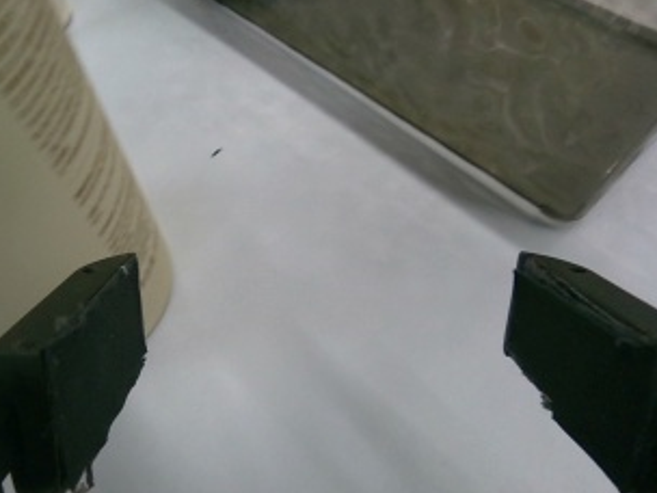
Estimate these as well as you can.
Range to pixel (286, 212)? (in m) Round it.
0.20 meters
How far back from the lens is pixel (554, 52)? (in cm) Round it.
15 centimeters
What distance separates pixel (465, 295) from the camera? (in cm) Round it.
18 centimeters
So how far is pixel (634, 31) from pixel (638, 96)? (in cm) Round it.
2 centimeters
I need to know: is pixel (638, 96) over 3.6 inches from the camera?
Yes
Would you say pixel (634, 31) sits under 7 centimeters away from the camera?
No
